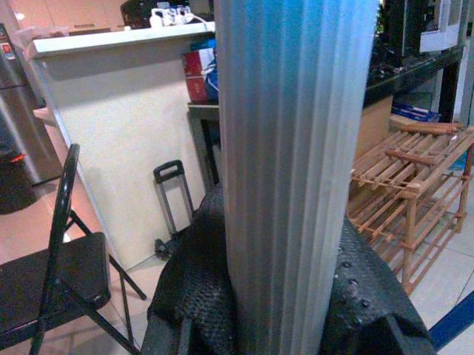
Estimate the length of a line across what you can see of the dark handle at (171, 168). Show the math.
Real size ~ 13.8 cm
Opposite edges: (154, 176), (182, 165)
Apparent size = sqrt((182 - 154)**2 + (176 - 165)**2) = 30 px
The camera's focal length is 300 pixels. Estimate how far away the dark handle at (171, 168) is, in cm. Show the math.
Distance = focal length * real size / apparent size = 300 * 13.8 / 30 = 138.0 cm
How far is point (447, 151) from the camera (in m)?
1.001
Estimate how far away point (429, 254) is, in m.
1.175
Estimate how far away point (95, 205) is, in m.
1.255
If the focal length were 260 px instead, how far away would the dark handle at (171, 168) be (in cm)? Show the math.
Distance = focal length * real size / apparent size = 260 * 13.8 / 30 = 119.6 cm
